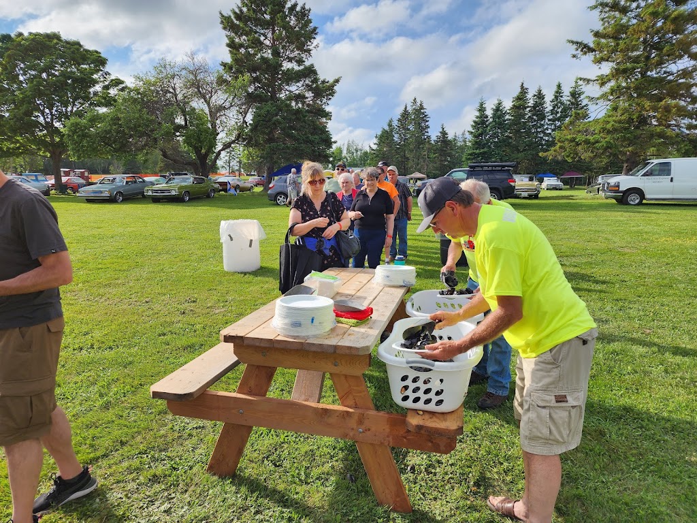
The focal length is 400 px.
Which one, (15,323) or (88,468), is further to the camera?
(88,468)

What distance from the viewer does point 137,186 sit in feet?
78.5

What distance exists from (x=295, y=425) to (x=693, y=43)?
3149cm

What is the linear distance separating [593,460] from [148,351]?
4.01 m

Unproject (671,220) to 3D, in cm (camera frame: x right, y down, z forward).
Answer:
(1066, -136, 1330)

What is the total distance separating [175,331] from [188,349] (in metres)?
0.54

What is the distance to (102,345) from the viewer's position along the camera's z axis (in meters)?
4.30

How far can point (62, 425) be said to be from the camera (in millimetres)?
2217

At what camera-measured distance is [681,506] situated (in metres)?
2.33

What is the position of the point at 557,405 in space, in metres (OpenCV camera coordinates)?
(0.96, 0.66, 1.85)

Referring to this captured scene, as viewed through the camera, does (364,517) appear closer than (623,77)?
Yes

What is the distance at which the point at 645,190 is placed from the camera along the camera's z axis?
60.1 ft

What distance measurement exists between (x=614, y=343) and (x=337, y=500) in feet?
11.8

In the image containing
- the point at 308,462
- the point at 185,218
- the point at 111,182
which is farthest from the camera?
the point at 111,182

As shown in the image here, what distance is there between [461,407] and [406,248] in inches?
226

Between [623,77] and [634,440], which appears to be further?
[623,77]

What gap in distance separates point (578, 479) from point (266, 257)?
693 cm

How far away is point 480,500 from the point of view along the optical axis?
7.86ft

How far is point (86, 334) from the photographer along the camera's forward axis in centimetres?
458

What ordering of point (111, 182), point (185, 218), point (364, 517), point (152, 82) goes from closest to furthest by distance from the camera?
point (364, 517)
point (185, 218)
point (111, 182)
point (152, 82)

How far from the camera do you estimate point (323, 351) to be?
6.87 ft

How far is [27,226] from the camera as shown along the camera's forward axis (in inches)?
72.1

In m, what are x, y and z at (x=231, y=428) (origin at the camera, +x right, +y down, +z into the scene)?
(-0.72, 1.02, 2.46)
